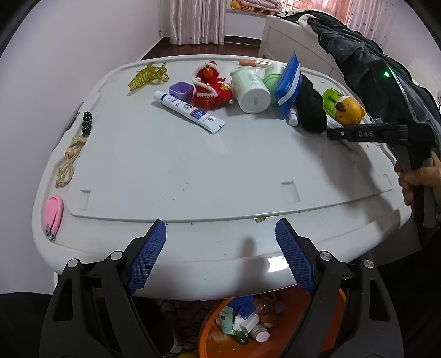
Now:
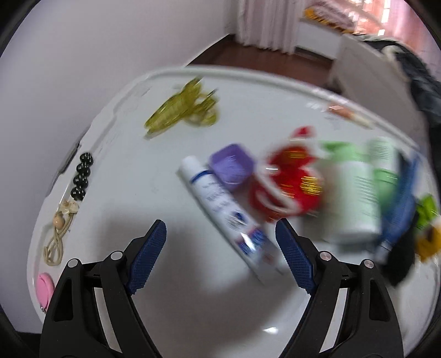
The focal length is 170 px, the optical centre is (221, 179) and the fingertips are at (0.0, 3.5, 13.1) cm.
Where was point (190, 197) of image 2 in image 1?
[161, 109]
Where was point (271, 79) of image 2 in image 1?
[203, 56]
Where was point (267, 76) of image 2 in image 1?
[200, 55]
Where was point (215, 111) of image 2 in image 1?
[167, 75]
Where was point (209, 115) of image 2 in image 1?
[164, 77]
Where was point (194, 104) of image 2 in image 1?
[154, 72]
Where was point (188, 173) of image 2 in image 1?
[158, 96]
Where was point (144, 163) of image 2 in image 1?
[130, 104]
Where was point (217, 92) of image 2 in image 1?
[166, 65]
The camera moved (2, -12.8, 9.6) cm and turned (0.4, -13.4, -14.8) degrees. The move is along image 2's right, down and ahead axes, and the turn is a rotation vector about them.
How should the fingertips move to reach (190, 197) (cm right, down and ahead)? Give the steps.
Same point in image 1: (161, 109)
Lens distortion: too large to triangulate
Depth ≈ 13.8 cm
Right of the camera ≈ -2.6 cm
Down from the camera ≈ 1.6 cm
Offset = (right, down, depth) - fingertips = (-2.6, 1.6, 13.8) - (0.0, 3.5, 13.1) = (-2.6, -1.9, 0.7) cm
If I closed now, would that point be between the fingertips? maybe
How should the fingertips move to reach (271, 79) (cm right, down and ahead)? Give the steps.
Same point in image 1: (203, 56)
Lens distortion: too large to triangulate
Depth ≈ 22.5 cm
Right of the camera ≈ 7.8 cm
Down from the camera ≈ -15.5 cm
Offset = (right, down, depth) - fingertips = (7.8, -15.5, 22.5) - (0.0, 3.5, 13.1) = (7.8, -19.0, 9.4) cm
If I closed now, would that point be between the fingertips? no
